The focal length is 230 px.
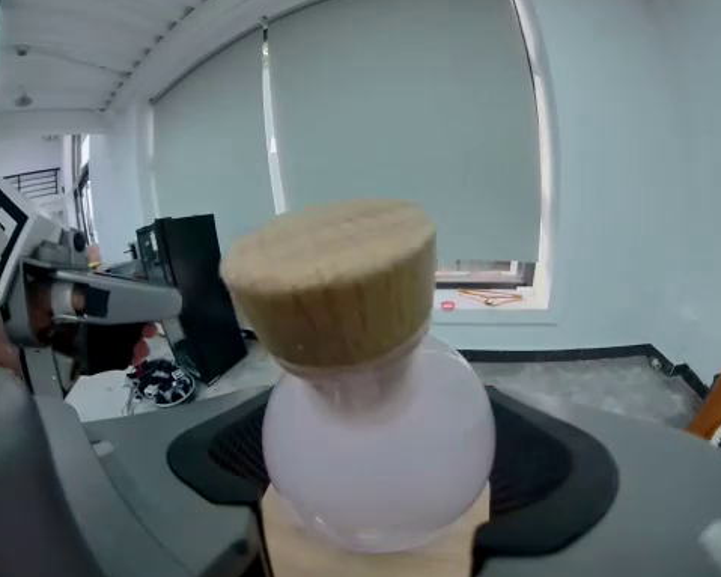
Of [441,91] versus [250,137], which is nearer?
[441,91]

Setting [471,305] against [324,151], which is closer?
[471,305]

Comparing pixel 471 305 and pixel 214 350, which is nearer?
pixel 471 305

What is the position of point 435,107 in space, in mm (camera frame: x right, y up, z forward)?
(408, 1017, 1009)

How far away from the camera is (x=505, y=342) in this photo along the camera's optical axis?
118.9cm

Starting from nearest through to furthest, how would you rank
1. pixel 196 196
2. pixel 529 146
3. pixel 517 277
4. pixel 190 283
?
pixel 529 146 < pixel 190 283 < pixel 517 277 < pixel 196 196

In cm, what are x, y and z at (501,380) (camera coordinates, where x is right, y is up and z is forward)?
(80.4, -54.2, 111.5)

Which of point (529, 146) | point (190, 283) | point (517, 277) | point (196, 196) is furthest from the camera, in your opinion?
point (196, 196)

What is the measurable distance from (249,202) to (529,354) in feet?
7.495

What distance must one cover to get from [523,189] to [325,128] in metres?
1.261

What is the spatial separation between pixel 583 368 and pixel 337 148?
6.929ft

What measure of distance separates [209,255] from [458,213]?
1567mm

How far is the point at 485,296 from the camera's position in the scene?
1283 mm

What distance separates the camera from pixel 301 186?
1467mm

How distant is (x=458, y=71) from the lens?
0.881 metres

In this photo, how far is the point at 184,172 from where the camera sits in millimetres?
1758

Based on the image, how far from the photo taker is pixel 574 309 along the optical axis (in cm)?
98.0

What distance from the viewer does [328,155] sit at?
1329 mm

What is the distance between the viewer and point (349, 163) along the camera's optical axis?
1301 mm

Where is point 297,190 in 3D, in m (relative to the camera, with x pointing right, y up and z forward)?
(-0.453, 0.683, 1.490)

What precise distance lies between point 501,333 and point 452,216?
757 millimetres

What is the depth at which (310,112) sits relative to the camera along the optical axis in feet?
4.123

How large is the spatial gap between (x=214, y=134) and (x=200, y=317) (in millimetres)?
1516
